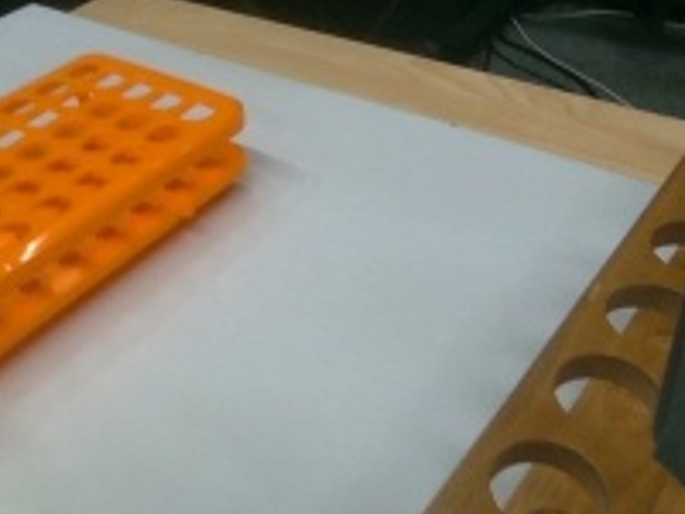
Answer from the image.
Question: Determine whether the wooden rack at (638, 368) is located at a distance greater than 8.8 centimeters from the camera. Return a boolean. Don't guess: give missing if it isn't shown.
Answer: true

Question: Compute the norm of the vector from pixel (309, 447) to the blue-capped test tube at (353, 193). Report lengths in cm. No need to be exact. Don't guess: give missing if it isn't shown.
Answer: missing

